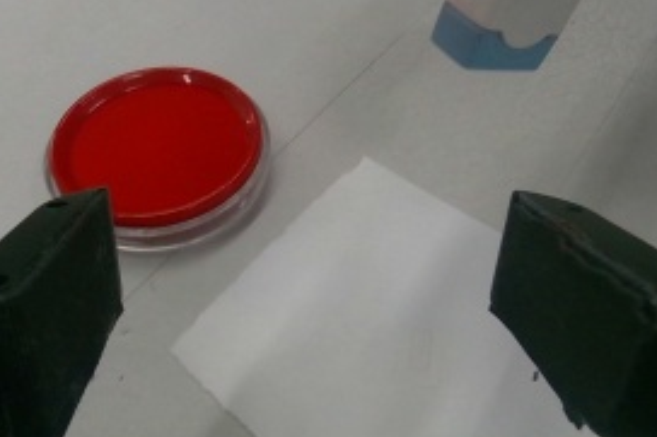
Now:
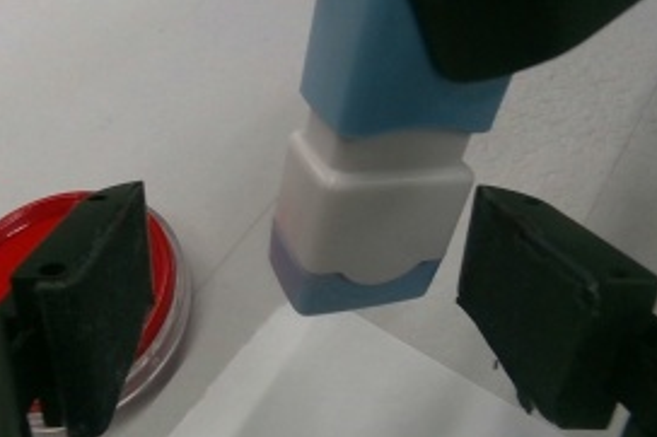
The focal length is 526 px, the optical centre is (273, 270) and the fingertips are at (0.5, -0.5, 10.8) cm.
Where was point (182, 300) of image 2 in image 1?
[263, 163]
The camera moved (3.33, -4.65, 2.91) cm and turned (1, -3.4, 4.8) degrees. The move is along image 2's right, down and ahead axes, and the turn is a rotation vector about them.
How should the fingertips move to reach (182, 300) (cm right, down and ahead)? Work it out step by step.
Match in image 1: (263, 163)
Lens distortion: small
Without the rotation = (263, 163) rotated by (-1, 3.4, -4.8) degrees = (286, 172)
Parallax in y = 172 - 300 = -128 px
Pixels from centre = 172 - 270 = -98 px
Depth = (focal length × move down - pixels from centre × move ahead) / parallax = (526 × (-4.65) - (-98) × 2.91) / (-128) = (-2445.9 - (-285.18)) / (-128) = -2160.72 / (-128) = 16.9 cm
Right of the camera = (x - centre x) × depth / focal length = (182 - 273) × 16.9 / 526 = -2.9 cm
Down from the camera = (y - centre y) × depth / focal length = (300 - 270) × 16.9 / 526 = 1.0 cm
Offset = (right, down, depth) - fingertips = (-2.9, 1.0, 16.9) - (0.5, -0.5, 10.8) = (-3.4, 1.5, 6.1) cm
Between the fingers? no
